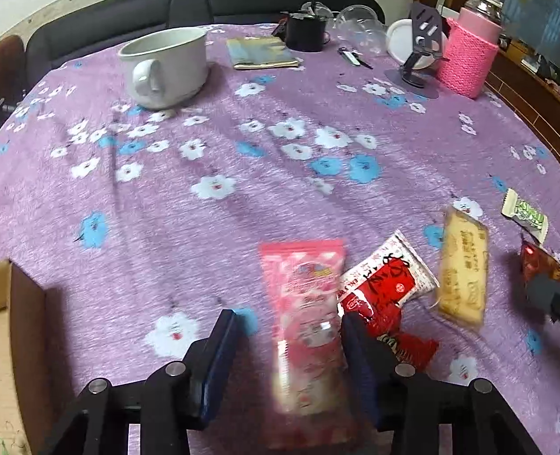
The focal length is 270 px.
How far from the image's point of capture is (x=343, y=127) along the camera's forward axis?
8.45 inches

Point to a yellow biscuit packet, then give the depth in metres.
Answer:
(463, 265), 0.139 metres

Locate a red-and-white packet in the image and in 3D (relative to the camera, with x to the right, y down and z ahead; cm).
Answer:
[387,286], at (5.2, 2.8, 12.4)

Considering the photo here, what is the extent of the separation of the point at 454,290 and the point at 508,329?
2.35 inches

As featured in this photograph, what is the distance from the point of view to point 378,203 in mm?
169

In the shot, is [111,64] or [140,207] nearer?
[140,207]

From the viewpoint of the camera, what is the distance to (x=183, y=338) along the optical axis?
0.380ft

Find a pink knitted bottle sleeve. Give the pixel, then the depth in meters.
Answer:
[468, 57], 0.268 meters

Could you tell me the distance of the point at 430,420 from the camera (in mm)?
49

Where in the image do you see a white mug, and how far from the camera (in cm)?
(166,68), 18.5 cm

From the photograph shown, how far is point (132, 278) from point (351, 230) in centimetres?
12.5

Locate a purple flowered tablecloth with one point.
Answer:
[204, 215]

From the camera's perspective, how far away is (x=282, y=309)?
0.118 meters

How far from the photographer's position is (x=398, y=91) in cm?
27.8

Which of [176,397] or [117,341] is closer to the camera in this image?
[176,397]

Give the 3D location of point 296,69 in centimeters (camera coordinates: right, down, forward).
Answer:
(1.9, -19.0, 29.0)

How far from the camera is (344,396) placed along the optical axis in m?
0.100

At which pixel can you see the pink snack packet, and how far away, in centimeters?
(308, 339), 11.0 centimeters

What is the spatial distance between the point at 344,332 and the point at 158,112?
23.6 centimetres

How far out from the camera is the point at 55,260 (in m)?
0.130

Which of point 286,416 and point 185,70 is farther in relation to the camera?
point 185,70

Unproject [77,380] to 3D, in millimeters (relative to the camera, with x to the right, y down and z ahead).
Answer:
(-105, 75, 94)

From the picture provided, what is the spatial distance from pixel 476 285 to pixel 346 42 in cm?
41.3
